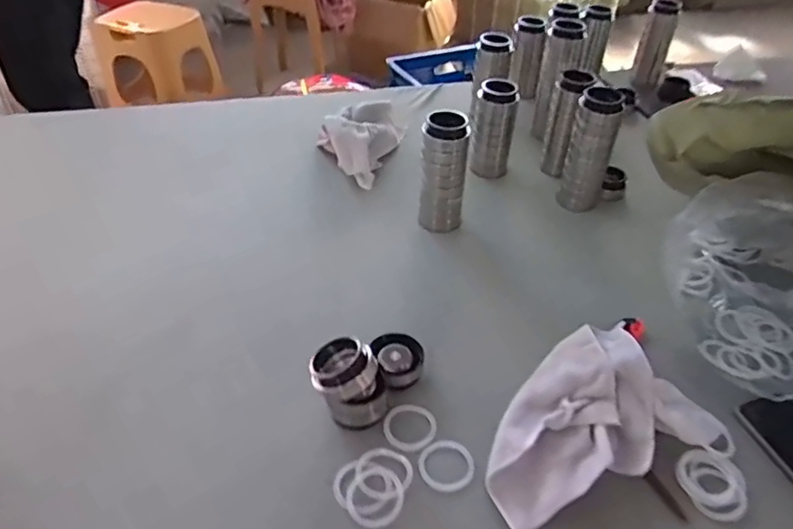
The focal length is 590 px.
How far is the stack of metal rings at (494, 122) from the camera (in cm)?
103.6
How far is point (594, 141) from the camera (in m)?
0.93
